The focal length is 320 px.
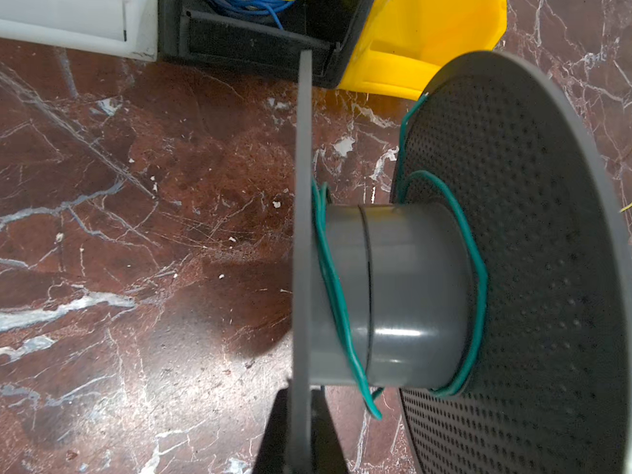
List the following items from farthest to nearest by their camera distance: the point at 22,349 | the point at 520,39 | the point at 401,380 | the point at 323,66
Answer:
the point at 520,39, the point at 323,66, the point at 22,349, the point at 401,380

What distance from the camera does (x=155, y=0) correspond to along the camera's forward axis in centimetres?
16.0

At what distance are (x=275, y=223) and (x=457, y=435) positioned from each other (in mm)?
167

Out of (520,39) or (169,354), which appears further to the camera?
(520,39)

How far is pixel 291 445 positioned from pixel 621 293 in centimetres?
7.4

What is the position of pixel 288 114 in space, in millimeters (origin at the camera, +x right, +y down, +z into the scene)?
(-22, -90, 250)

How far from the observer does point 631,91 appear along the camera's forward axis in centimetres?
53.0

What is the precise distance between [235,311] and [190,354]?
4.0 cm

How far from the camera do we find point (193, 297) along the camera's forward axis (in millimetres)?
222

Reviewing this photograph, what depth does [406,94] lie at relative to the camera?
0.893ft

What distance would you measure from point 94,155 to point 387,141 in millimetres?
230

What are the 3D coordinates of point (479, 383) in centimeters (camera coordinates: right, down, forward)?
(5.6, 4.7, 11.6)

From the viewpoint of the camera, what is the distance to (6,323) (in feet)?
0.573

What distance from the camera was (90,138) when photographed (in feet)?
0.619

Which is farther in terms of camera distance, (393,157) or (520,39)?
(520,39)

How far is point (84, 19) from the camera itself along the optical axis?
0.511 feet

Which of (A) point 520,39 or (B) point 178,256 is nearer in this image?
(B) point 178,256

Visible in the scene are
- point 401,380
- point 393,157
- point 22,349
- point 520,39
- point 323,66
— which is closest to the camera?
point 401,380

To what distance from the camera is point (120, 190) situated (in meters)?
0.198

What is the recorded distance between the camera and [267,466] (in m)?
0.068

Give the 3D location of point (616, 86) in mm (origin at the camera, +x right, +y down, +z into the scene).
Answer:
(456, -215, 506)

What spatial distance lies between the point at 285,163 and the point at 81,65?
0.463ft

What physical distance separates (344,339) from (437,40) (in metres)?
0.286
